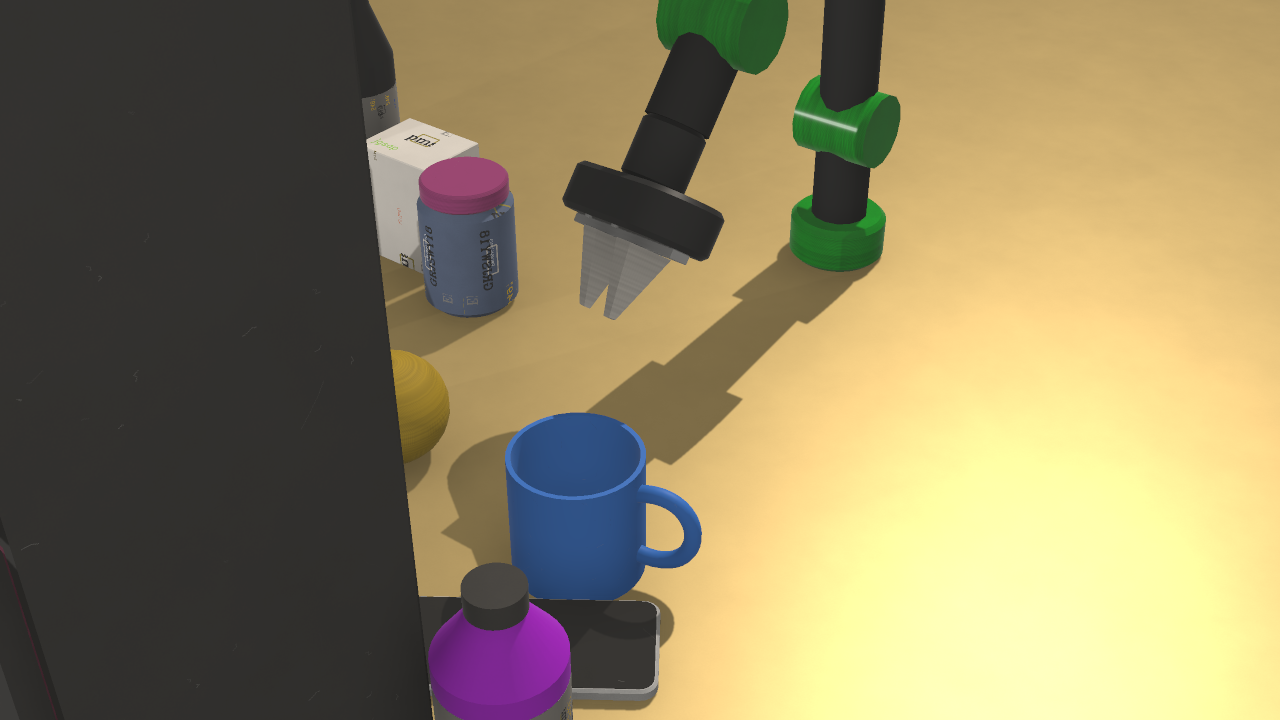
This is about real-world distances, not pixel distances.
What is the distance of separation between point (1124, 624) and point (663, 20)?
0.44 m

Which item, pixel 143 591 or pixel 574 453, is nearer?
pixel 143 591

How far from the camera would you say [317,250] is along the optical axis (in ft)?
1.79

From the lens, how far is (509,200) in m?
1.07

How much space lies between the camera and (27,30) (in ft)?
1.42

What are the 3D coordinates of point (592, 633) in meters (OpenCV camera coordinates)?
(-0.026, 0.149, 0.821)

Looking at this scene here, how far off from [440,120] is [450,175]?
0.32 m

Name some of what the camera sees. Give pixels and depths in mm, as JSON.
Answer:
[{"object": "jar", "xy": [467, 236], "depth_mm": 1050}]

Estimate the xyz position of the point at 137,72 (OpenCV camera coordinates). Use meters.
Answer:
(-0.154, -0.088, 0.463)

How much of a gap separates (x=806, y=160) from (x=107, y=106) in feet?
2.94

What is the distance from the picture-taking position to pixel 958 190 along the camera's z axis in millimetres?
1254

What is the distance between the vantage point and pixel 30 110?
0.44 m

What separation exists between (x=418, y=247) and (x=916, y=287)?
1.228ft

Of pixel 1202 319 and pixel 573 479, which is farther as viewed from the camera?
pixel 1202 319

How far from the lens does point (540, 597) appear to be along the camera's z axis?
2.797 ft

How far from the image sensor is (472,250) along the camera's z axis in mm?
1057

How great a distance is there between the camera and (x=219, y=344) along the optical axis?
1.736ft
